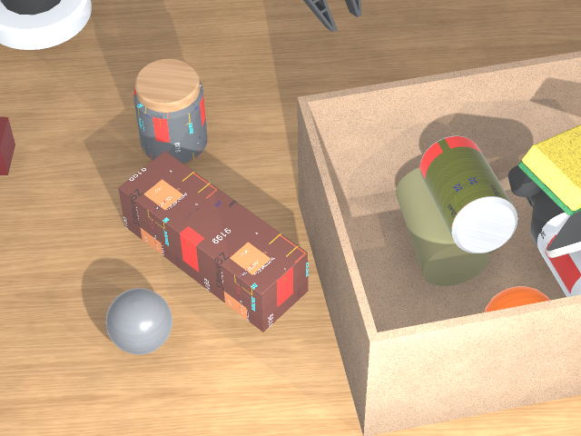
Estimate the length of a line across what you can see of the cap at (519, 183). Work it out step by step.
Real size ≈ 3.4 cm
Edge pixels: (509, 172), (531, 195)
Size in the image = √((531 - 509)² + (195 - 172)²) = 32 px
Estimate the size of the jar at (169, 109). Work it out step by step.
Real size ≈ 10.9 cm
Edge pixels: (165, 59), (174, 156)
Size in the image = √((174 - 165)² + (156 - 59)²) = 97 px
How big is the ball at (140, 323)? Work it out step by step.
Real size ≈ 6.5 cm
Edge pixels: (115, 298), (162, 344)
Size in the image = √((162 - 115)² + (344 - 298)²) = 66 px
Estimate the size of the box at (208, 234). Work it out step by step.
Real size ≈ 21.8 cm
Edge pixels: (133, 176), (296, 301)
Size in the image = √((296 - 133)² + (301 - 176)²) = 205 px
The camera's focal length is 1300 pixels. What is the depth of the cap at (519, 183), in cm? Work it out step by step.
Depth = focal length × real size / size in the image = 1300 × 3.4 / 32 = 138.1 cm
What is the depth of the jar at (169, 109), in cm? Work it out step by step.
Depth = focal length × real size / size in the image = 1300 × 10.9 / 97 = 146.1 cm
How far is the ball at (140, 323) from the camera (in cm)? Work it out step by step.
Depth = focal length × real size / size in the image = 1300 × 6.5 / 66 = 128.0 cm
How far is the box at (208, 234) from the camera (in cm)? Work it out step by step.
Depth = focal length × real size / size in the image = 1300 × 21.8 / 205 = 138.2 cm
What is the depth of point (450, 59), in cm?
158.6
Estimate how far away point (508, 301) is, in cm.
127.6
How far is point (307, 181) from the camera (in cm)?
135.0
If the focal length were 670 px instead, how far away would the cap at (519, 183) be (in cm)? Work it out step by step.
Depth = focal length × real size / size in the image = 670 × 3.4 / 32 = 71.2 cm
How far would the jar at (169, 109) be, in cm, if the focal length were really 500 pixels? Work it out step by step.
Depth = focal length × real size / size in the image = 500 × 10.9 / 97 = 56.2 cm
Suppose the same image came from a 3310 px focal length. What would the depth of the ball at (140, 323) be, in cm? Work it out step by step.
Depth = focal length × real size / size in the image = 3310 × 6.5 / 66 = 326.0 cm
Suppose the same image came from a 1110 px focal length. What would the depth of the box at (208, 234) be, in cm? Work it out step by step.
Depth = focal length × real size / size in the image = 1110 × 21.8 / 205 = 118.0 cm
